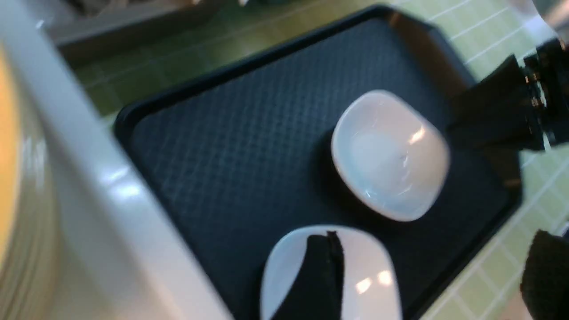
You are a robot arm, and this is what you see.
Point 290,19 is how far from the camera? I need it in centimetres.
46.7

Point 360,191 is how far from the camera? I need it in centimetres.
39.2

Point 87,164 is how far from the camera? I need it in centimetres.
18.5

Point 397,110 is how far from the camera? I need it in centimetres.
44.2

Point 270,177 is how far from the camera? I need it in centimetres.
37.7

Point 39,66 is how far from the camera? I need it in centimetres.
19.2

